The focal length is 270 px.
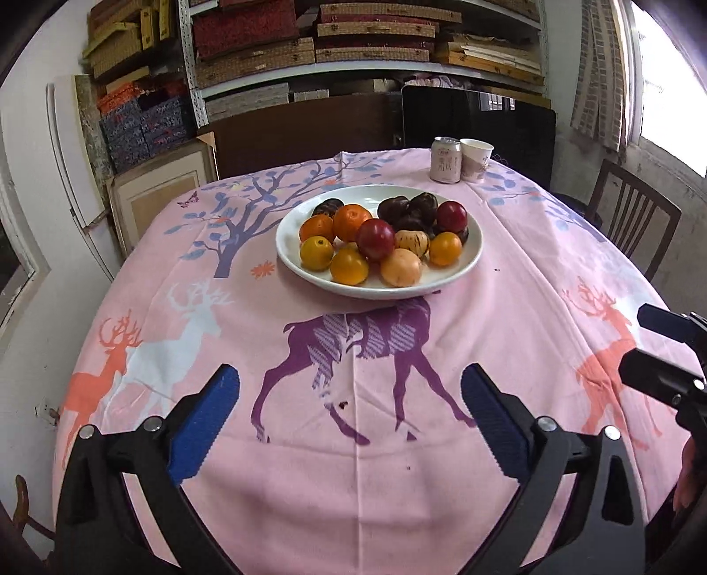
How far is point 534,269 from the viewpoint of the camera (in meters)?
0.29

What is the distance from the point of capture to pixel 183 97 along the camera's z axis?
2.825 ft

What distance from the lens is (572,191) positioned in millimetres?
1135

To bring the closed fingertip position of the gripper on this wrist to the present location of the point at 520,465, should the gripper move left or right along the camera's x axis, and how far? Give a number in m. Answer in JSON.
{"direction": "right", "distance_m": 0.052}

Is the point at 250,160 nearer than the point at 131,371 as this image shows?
No

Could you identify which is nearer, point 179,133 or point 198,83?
point 198,83

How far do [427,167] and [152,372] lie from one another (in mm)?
629

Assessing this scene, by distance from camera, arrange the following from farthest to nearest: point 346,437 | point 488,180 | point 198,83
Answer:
point 198,83
point 488,180
point 346,437

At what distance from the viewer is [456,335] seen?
23.6 cm

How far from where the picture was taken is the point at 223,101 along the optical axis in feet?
3.01

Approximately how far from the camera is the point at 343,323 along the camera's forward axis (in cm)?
25.8

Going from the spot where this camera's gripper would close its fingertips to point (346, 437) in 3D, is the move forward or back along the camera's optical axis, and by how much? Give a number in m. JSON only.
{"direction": "forward", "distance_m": 0.049}

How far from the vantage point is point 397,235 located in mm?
291

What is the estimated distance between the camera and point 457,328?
0.24m

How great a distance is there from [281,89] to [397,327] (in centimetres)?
122.7

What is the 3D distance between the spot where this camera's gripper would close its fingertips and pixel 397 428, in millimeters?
90

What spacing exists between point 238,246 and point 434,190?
1.181 feet

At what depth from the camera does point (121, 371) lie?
21.3cm

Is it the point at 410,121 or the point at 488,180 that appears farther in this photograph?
the point at 410,121

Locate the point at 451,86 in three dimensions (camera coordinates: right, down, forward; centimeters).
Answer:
(51.5, -103.6, 101.4)

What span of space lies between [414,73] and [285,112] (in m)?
0.66

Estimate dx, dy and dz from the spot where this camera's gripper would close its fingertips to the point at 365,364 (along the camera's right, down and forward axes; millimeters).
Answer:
(14, 27, 93)

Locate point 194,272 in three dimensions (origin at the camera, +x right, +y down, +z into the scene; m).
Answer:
(-0.215, -0.027, 0.333)

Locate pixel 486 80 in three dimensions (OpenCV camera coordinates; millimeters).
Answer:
(727, -1119, 974)

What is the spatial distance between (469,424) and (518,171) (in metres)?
1.51

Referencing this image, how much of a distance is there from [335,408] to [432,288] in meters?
0.13

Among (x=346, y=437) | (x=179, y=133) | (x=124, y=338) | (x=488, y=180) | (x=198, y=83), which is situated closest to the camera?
(x=346, y=437)
